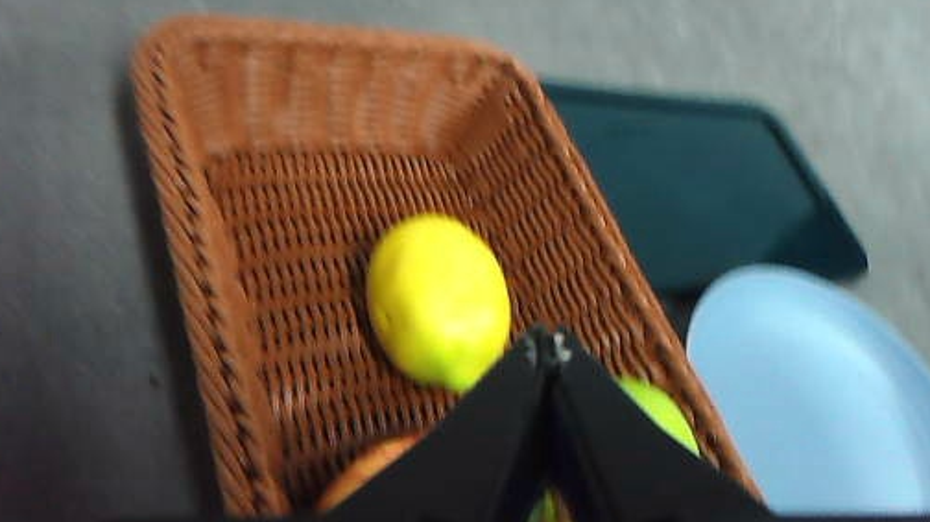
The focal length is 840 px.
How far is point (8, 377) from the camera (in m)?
0.294
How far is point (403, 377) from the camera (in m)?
0.352
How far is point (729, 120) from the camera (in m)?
0.627
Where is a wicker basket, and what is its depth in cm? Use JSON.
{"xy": [222, 166], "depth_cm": 37.8}
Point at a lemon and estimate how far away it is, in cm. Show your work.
Position in the image: (438, 301)
Endpoints: (384, 352), (489, 248)
Size in the image = √((489 - 384)² + (352 - 248)²) = 148 px
Actual size ≈ 6.0 cm
Distance = focal length × actual size / size in the image = 840 × 6.0 / 148 = 34.1 cm
